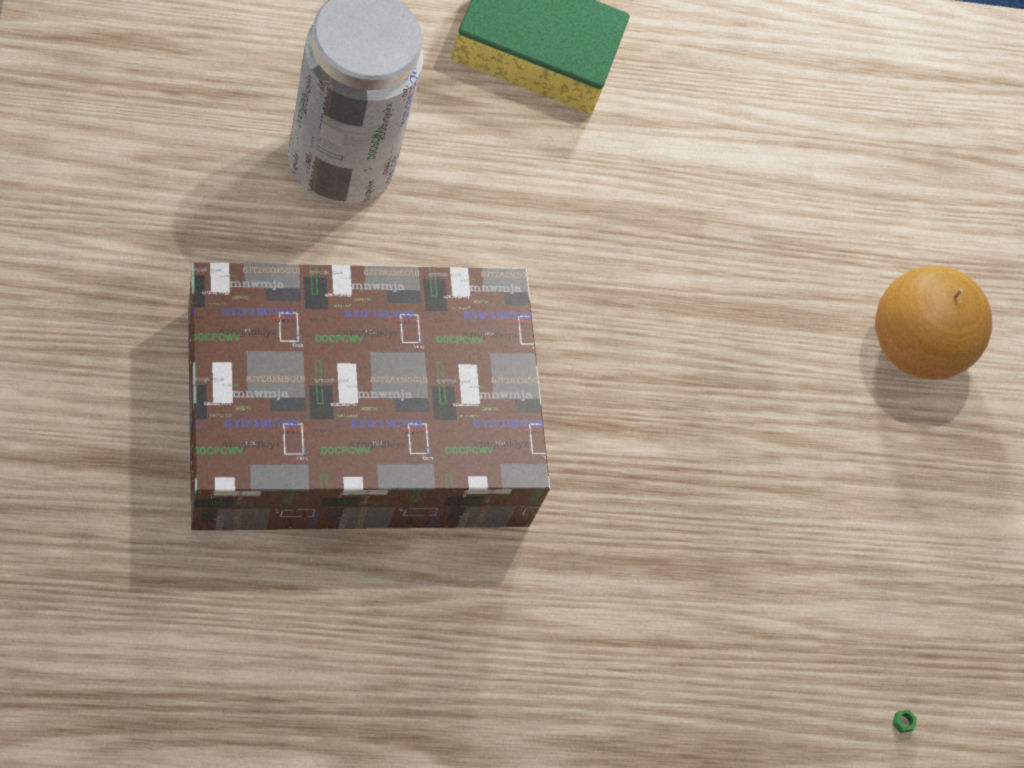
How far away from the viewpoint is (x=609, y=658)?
3.746ft

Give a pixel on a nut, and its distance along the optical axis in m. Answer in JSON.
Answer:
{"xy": [910, 718], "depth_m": 1.160}

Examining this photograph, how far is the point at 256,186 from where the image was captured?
124.4 cm

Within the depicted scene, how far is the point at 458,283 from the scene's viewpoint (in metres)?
1.166

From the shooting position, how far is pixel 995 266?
133.7cm

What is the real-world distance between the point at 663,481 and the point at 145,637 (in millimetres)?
351

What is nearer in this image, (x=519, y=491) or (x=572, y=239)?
(x=519, y=491)

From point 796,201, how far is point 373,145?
0.331m

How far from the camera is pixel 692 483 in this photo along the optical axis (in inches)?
47.57

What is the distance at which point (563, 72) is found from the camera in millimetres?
1294

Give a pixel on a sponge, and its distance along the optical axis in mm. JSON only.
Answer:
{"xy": [544, 45], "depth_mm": 1299}

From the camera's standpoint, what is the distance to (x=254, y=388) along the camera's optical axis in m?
1.105

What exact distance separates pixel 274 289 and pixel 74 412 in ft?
0.486

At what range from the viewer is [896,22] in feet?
4.672

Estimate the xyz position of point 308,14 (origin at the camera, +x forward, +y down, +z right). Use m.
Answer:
(1.316, -0.267, -0.147)

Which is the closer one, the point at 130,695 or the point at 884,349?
the point at 130,695

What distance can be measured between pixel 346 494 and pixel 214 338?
12.7 centimetres

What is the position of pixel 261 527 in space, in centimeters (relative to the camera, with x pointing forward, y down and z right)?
(113.0, 8.9, -15.5)

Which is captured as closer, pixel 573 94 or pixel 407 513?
pixel 407 513
